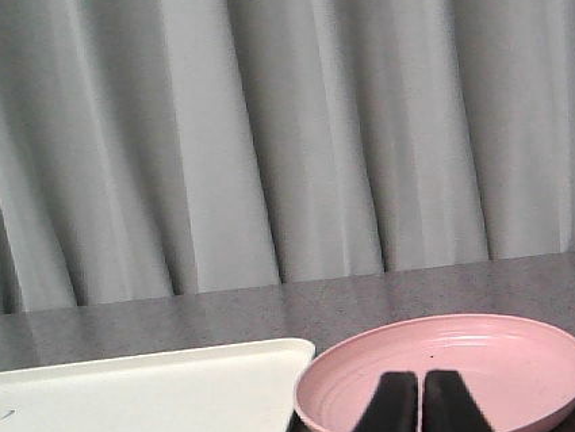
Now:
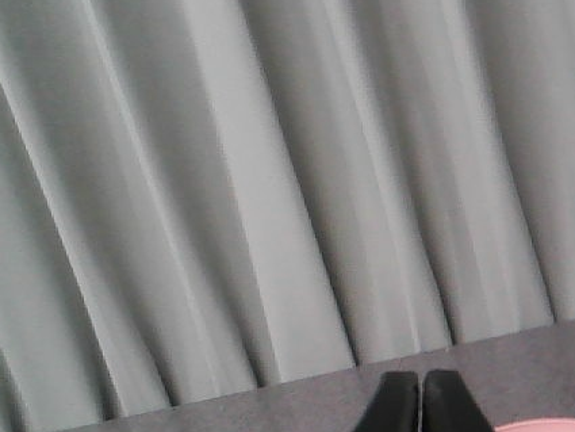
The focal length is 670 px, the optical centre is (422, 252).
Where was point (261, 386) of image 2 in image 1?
[178, 293]
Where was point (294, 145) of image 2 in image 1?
[243, 40]
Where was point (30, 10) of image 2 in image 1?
out of view
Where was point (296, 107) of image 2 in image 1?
[251, 0]
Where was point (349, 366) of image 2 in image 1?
[274, 282]
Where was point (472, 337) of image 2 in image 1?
[405, 266]
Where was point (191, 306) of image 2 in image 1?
[111, 198]
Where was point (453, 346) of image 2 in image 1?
[385, 272]
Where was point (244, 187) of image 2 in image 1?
[184, 76]
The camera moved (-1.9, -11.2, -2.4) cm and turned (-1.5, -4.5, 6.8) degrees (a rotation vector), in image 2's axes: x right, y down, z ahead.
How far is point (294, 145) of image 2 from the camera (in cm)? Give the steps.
Match in image 1: (243, 40)
Lens distortion: small
Corrected for the turn = (243, 40) rotated by (1.5, 4.5, -6.8) degrees = (273, 44)
Shift in y = 44 - 145 = -101 px
Pixels from centre = 44 - 252 = -208 px
Depth = (focal length · move down - pixels from centre · move ahead) / shift = (670 · (-11.2) - (-208) · (-2.4)) / (-101) = (-7504 - 499.2) / (-101) = -8003.2 / (-101) = 79.2 cm
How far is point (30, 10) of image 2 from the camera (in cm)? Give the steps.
Match in image 1: out of view, so can't triangulate
Depth by eye ≈ 77.4 cm
